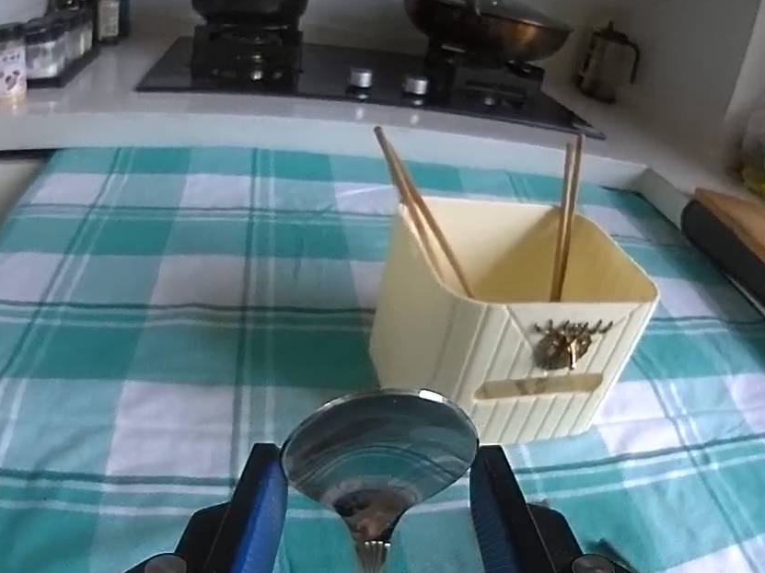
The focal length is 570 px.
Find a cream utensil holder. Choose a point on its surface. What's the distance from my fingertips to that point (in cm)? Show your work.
Where the fingertips would meet: pixel (373, 464), depth ≈ 13.1 cm
Cream utensil holder: pixel (529, 365), depth ≈ 33.4 cm
Ahead = object depth - fingertip depth = 33.4 - 13.1 = 20.3 cm
Right of the fingertips ≈ 9.4 cm
Down from the fingertips ≈ -0.5 cm
Distance = √(ahead² + right² + down²) = √(20.3² + 9.4² + (-0.5)²) = 22.4 cm
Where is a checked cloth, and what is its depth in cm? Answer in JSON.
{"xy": [161, 307], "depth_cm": 44.2}
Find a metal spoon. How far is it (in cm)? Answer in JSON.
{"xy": [376, 452], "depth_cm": 13.0}
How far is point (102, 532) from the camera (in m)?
0.279
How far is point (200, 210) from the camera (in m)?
0.578
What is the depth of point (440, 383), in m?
0.336
